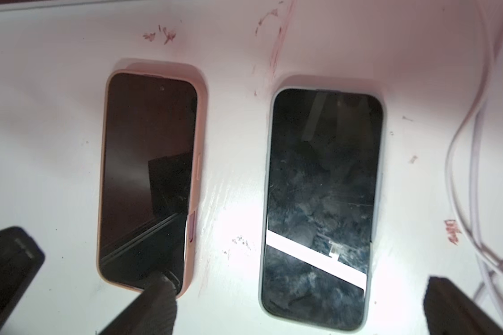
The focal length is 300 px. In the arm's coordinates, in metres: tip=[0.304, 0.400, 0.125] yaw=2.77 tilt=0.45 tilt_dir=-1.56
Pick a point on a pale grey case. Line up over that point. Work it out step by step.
Pale grey case: at (322, 207)
Where the gripper would land: (326, 201)
Offset right in the image ≈ -0.002 m
Offset up in the image ≈ -0.005 m
Image right, in the arm's axes = (cos(yaw), sin(yaw)) = (cos(2.77), sin(2.77)) = (-0.932, 0.363)
Image up, in the arm's axes = (-sin(yaw), cos(yaw)) = (-0.363, -0.932)
Move = offset right · image right + offset up · image up = -0.002 · (-0.932, 0.363) + (-0.005) · (-0.363, -0.932) = (0.004, 0.004) m
Target = tip + move = (0.304, 0.400) + (0.004, 0.004) = (0.308, 0.404) m
Length of the move = √(0.004² + 0.004²) = 0.006 m
Already lined up (within 0.02 m)? 0.006 < 0.02, so yes
